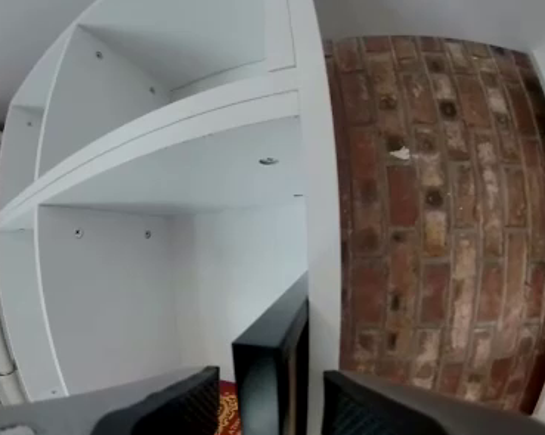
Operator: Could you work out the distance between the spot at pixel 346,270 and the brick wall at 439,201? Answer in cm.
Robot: Around 21.7 cm.
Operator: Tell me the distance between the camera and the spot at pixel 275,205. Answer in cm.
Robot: About 37.5 cm.
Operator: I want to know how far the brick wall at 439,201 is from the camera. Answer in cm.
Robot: The camera is 36.6 cm from the brick wall at 439,201.
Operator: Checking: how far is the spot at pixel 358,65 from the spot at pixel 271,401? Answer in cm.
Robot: The distance is about 56.6 cm.
